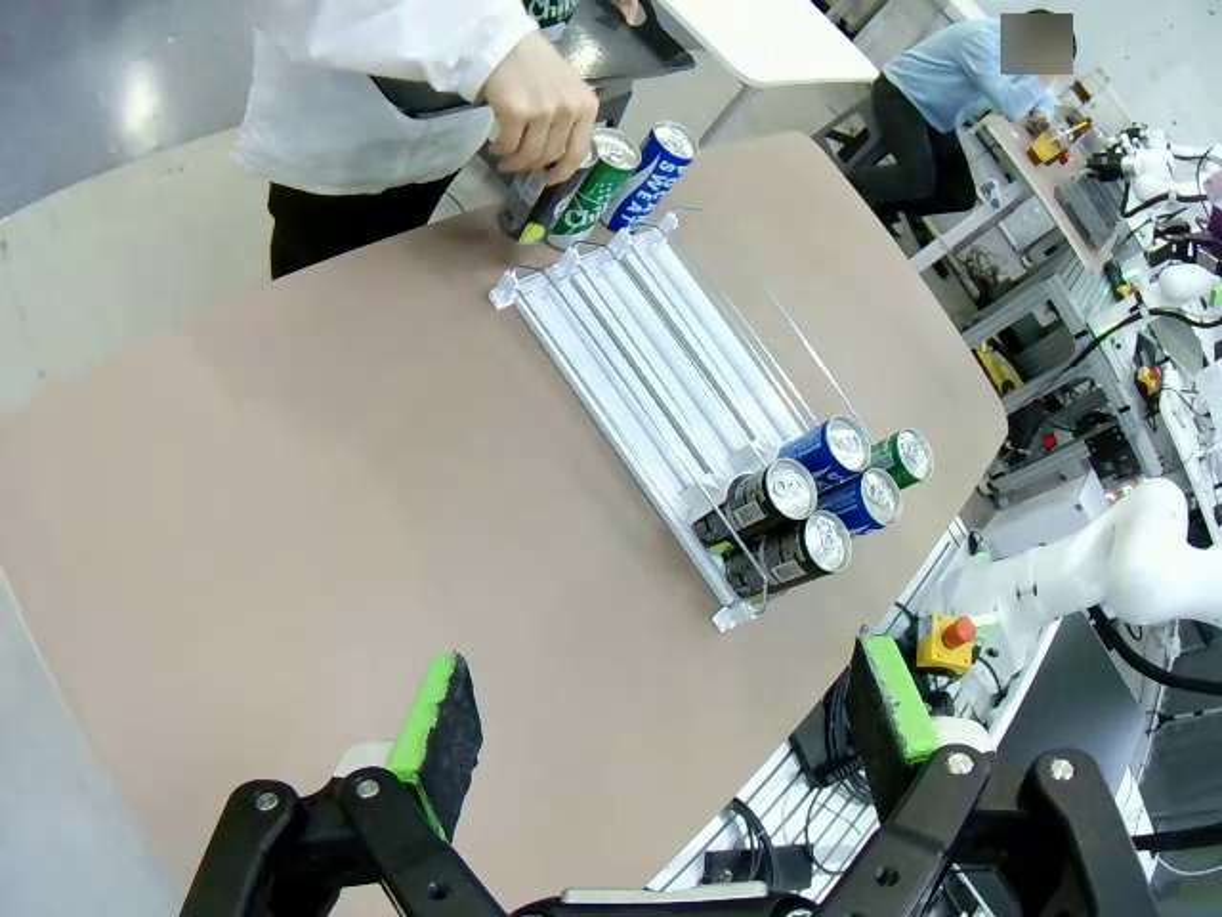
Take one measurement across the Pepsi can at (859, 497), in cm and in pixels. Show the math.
True span ≈ 4.7 cm
Edge pixels: (851, 479), (875, 529)
Apparent span = sqrt((875 - 851)^2 + (529 - 479)^2) = 55 px
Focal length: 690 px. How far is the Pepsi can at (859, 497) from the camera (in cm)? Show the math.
Distance from the camera = focal length * true span / apparent span = 690 * 4.7 / 55 = 59.0 cm
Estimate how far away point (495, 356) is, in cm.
60.7
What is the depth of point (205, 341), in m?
0.489
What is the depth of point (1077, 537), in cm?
81.6
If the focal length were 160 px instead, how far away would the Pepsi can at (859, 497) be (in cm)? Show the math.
Distance from the camera = focal length * true span / apparent span = 160 * 4.7 / 55 = 13.7 cm
